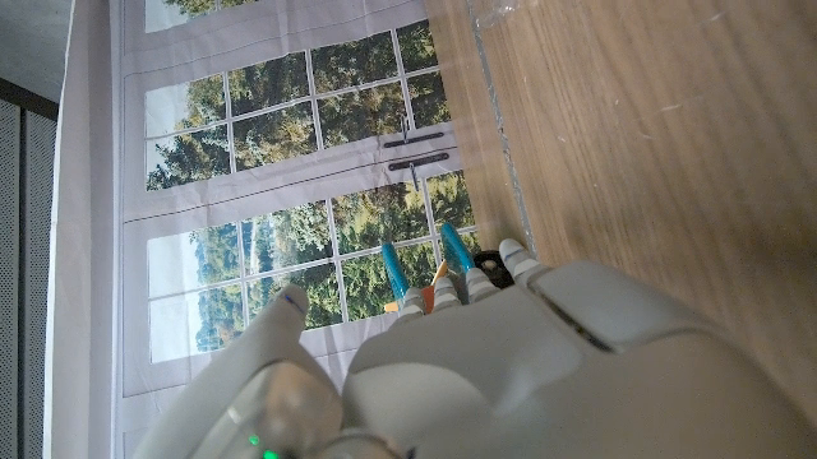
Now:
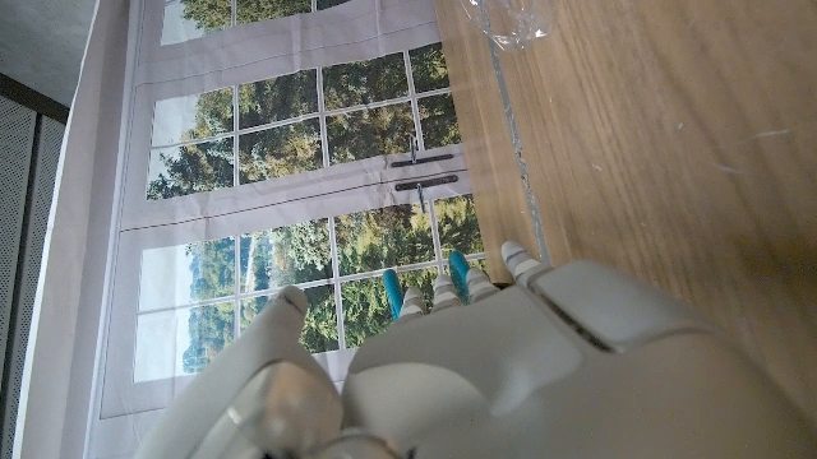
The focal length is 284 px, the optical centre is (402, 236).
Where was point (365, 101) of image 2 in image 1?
[355, 83]
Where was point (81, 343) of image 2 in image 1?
[97, 330]
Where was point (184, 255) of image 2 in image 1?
[188, 243]
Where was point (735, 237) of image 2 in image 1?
[653, 190]
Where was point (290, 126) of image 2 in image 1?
[282, 111]
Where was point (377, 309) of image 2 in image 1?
[376, 283]
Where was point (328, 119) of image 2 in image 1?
[320, 102]
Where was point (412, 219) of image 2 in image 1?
[406, 197]
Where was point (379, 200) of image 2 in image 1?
[374, 180]
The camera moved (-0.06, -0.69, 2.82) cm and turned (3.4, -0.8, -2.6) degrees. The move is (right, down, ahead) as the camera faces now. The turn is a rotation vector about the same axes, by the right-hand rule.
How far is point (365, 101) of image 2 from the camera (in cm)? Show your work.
In image 1: (355, 83)
Lens distortion: small, but non-square pixels can throw off triangulation
Estimated depth ≈ 61.3 cm
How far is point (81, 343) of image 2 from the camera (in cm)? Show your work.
In image 1: (97, 330)
Lens distortion: small, but non-square pixels can throw off triangulation
Estimated depth ≈ 54.5 cm
